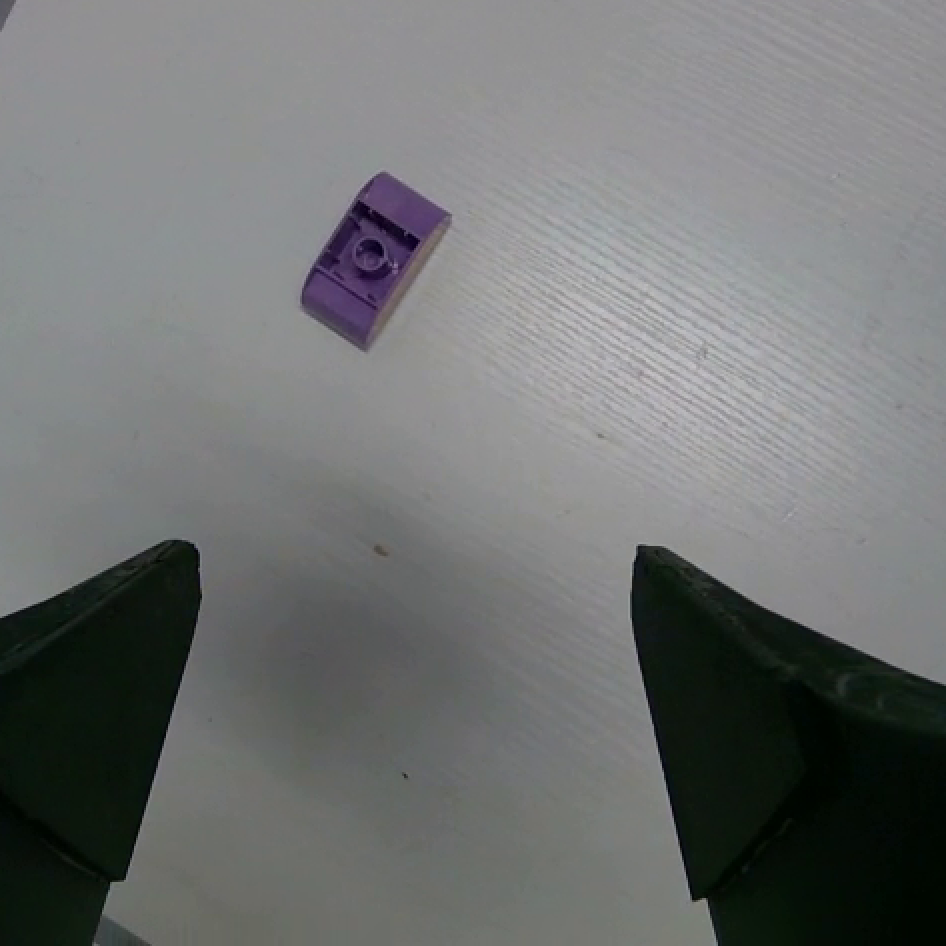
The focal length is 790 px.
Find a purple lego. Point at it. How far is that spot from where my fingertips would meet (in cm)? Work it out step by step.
Where the fingertips would meet: pixel (410, 562), depth ≈ 14.9 cm
Purple lego: pixel (389, 231), depth ≈ 30.9 cm
Forward = object depth − fingertip depth = 30.9 − 14.9 = 16.0 cm
Right of the fingertips ≈ -1.4 cm
Down from the fingertips ≈ -11.2 cm
Straight-line distance = √(forward² + right² + down²) = √(16.0² + (-1.4)² + (-11.2)²) = 19.6 cm
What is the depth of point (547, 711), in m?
0.325
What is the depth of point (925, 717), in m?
0.068
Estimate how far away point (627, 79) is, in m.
0.308
